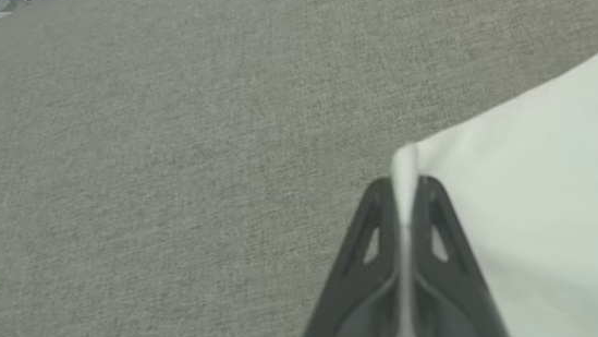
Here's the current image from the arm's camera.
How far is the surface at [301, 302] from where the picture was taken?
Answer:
168 millimetres
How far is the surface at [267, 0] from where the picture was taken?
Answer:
247 millimetres
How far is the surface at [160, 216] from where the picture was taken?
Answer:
205 millimetres
